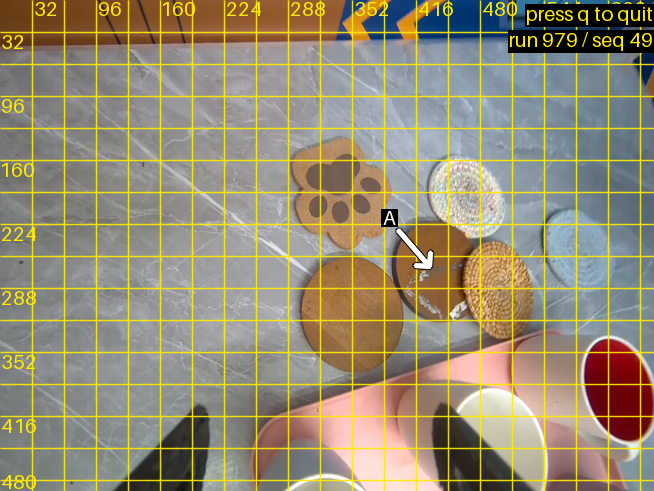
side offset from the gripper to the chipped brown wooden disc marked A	Right 13 cm.
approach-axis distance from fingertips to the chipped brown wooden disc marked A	23 cm.
